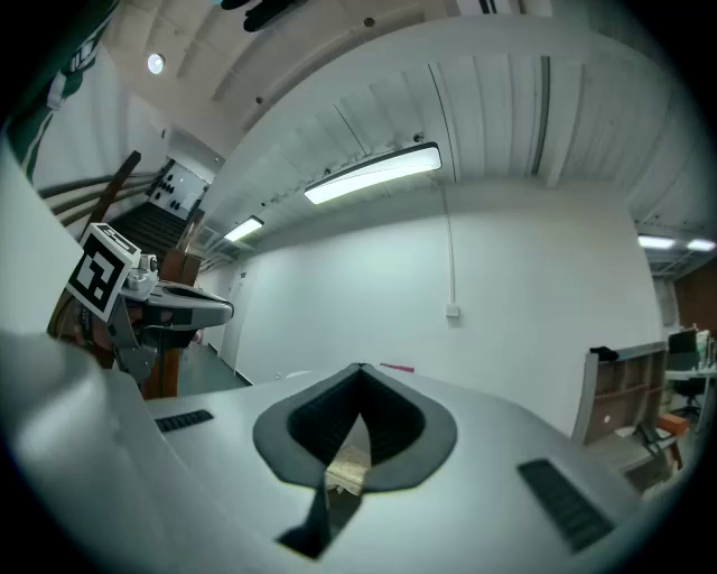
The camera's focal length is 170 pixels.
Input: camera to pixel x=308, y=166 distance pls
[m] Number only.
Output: 1.461
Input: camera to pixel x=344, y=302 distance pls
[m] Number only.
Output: 1.559
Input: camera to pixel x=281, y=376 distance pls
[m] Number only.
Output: 1.663
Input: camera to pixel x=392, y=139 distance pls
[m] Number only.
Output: 1.118
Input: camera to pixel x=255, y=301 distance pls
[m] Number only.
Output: 2.431
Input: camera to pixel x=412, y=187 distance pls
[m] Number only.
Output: 1.567
